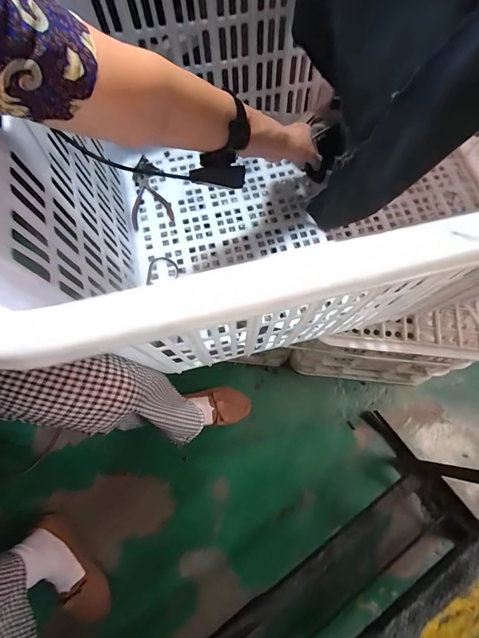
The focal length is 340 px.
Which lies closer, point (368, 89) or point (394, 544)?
point (368, 89)

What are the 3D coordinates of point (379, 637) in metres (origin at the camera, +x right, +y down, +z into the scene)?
(0.154, 0.352, 0.366)

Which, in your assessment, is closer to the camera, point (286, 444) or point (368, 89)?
point (368, 89)

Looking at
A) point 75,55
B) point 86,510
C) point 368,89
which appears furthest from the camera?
point 86,510

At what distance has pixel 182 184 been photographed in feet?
2.243

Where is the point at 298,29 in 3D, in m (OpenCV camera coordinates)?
(0.096, -0.469, 0.549)

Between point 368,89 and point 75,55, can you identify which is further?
point 368,89

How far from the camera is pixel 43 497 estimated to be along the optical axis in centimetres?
74.4

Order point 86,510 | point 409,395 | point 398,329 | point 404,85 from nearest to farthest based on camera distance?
point 404,85, point 398,329, point 86,510, point 409,395

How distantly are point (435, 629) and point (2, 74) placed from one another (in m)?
1.085

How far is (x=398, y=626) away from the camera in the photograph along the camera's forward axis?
369mm

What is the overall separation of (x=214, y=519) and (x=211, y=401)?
262 millimetres

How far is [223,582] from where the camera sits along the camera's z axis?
697 millimetres

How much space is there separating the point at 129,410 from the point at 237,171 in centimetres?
33.5

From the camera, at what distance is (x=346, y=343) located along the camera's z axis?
0.587 metres

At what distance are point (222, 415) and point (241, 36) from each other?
0.724 metres

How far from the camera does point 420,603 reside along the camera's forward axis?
373mm

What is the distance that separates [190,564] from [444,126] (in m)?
0.896

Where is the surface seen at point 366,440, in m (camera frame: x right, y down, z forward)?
(0.303, 0.291, 0.795)

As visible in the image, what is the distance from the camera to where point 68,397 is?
366mm

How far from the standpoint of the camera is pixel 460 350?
0.570 m

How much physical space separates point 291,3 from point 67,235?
504 millimetres

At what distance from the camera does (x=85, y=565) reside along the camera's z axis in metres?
0.718
